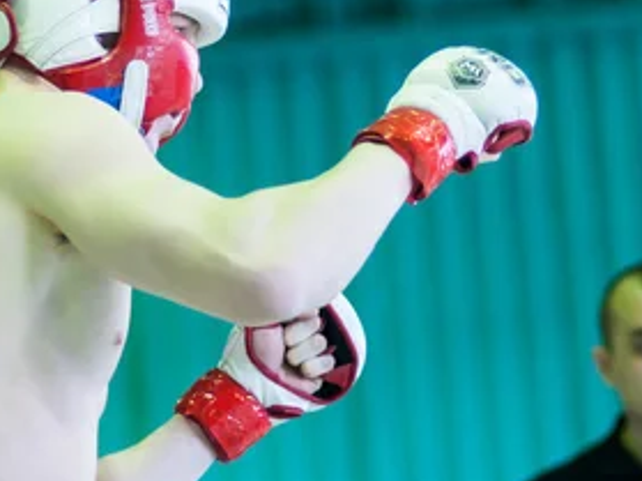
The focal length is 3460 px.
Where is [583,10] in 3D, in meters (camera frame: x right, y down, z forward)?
(0.88, -0.78, 11.72)

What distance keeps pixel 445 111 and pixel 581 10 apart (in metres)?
7.89

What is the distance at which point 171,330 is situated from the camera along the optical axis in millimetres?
11597

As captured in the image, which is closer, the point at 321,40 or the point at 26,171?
the point at 26,171

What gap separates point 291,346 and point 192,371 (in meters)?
6.96

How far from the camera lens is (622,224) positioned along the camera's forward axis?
11603 mm

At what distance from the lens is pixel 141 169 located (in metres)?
3.52

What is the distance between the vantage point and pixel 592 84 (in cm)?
1174

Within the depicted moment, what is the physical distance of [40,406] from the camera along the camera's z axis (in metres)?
3.65

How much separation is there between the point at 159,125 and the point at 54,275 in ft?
1.65

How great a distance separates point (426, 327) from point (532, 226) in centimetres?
49

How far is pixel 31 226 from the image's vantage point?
3.63 meters

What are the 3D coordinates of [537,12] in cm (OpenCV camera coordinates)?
(73, -77, 1174)

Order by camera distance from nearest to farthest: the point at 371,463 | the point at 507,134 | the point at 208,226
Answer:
1. the point at 208,226
2. the point at 507,134
3. the point at 371,463

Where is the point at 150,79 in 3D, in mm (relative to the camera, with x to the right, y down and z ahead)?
(-198, -187, 4029)

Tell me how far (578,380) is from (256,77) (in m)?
1.53

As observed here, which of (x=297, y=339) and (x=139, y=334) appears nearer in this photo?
(x=297, y=339)

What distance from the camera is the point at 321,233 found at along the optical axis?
138 inches

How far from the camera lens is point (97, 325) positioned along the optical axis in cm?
378

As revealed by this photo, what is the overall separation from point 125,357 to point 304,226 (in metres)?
8.22

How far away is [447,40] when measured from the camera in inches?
465

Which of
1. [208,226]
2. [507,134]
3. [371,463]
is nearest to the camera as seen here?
[208,226]

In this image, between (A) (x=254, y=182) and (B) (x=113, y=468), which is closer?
(B) (x=113, y=468)
